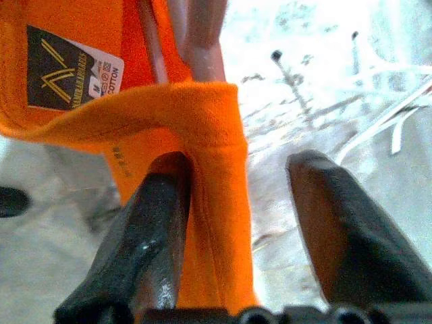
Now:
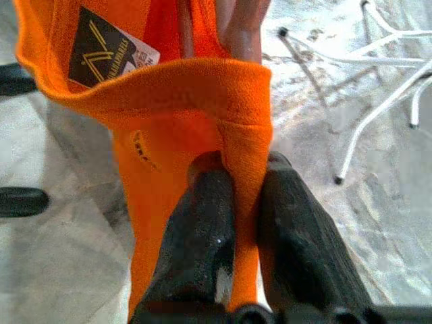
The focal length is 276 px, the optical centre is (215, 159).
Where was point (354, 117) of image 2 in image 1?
[339, 141]
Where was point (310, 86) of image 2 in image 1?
[300, 108]
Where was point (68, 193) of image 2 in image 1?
[51, 195]
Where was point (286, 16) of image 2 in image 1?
[281, 39]
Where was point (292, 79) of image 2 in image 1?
[282, 101]
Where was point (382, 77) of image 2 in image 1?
[368, 105]
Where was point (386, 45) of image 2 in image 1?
[373, 76]
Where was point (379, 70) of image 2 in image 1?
[366, 98]
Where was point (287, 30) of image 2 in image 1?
[281, 53]
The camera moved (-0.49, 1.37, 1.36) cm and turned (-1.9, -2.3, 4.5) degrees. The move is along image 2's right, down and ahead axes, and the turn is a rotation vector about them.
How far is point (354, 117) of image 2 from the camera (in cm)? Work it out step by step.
Same point in image 1: (339, 141)
Lens distortion: small
Without the rotation = (339, 141) rotated by (1.9, 2.3, -4.5) degrees = (351, 121)
Disparity in y = 121 − 117 = 4 px, too small to triangulate
Depth ≈ 105.2 cm
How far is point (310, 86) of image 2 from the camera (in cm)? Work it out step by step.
Same point in image 1: (300, 108)
Lens distortion: small
Without the rotation = (300, 108) rotated by (1.9, 2.3, -4.5) degrees = (308, 91)
Disparity in y = 91 − 86 = 5 px, too small to triangulate
Depth ≈ 98.2 cm
